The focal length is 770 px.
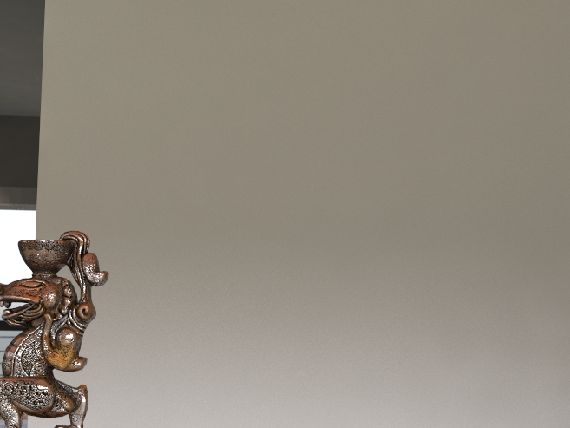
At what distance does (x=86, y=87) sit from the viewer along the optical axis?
281cm

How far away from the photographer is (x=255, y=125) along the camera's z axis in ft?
9.48

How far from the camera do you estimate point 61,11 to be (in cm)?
285

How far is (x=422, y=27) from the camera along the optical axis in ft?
10.0

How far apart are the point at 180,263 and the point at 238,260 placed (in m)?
0.21

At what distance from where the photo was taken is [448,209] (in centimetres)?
295

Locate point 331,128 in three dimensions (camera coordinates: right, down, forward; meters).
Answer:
(0.17, -0.32, 2.93)

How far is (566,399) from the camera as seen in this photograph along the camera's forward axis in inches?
114

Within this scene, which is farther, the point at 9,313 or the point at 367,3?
the point at 367,3

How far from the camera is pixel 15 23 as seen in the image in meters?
2.81

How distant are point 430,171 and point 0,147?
1.59 metres

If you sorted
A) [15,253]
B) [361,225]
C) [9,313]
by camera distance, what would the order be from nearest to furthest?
[9,313] → [15,253] → [361,225]

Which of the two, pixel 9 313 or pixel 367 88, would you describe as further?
pixel 367 88

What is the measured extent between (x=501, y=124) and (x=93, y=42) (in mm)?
1580

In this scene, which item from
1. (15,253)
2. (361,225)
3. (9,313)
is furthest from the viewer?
(361,225)

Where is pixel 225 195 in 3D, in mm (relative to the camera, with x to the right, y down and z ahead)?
(-221, -67, 2829)

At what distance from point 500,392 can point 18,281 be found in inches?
86.9

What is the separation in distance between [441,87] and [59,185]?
4.88ft

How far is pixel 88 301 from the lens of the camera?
3.62ft

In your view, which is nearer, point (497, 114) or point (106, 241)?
point (106, 241)

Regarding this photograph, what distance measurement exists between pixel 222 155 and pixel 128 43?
0.54 m

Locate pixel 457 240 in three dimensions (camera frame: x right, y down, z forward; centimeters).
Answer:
(65, 10, 294)

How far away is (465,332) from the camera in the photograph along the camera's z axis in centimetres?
288
